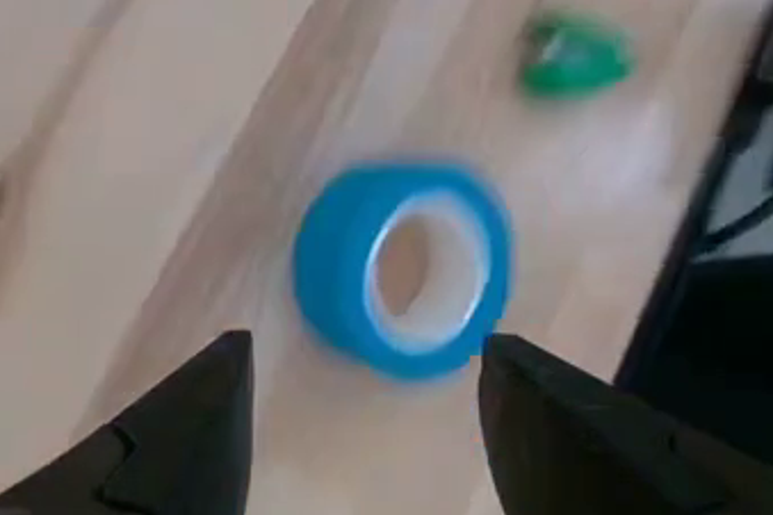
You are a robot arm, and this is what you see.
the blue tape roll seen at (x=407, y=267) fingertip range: 12.0 cm.
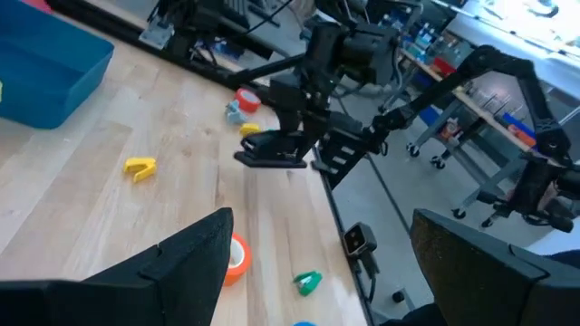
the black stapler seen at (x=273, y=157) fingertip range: 31.6 cm.
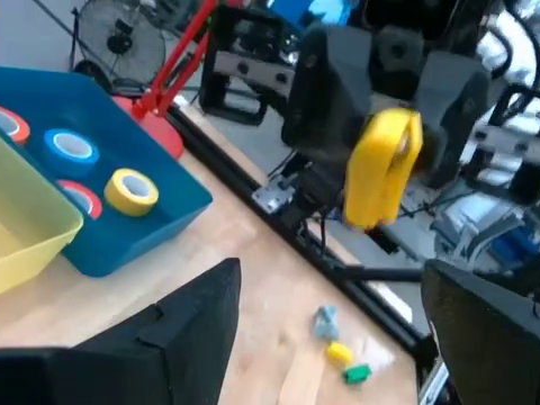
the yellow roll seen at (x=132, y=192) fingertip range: 40.5 cm.
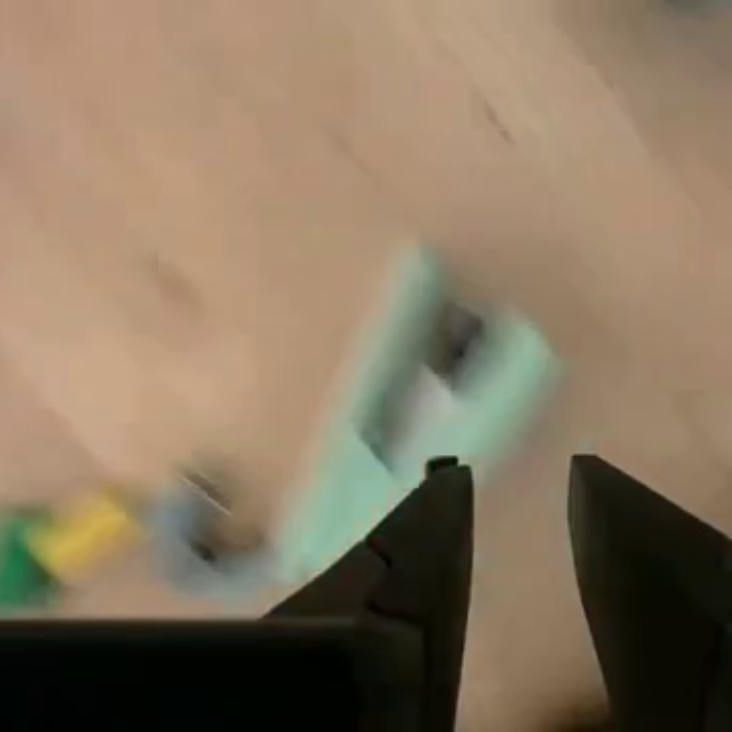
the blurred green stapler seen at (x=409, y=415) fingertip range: 12.5 cm.
